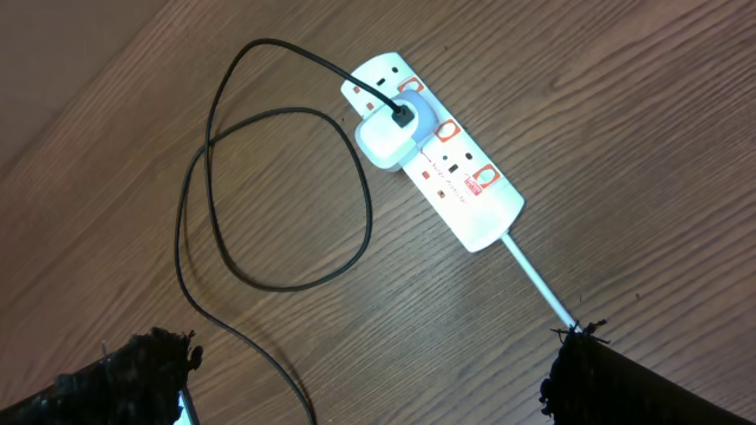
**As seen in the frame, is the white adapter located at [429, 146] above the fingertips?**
yes

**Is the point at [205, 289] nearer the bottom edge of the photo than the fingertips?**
no

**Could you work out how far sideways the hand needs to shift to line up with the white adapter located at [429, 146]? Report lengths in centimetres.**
right: 4.7 cm

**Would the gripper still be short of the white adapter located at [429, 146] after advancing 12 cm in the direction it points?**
yes

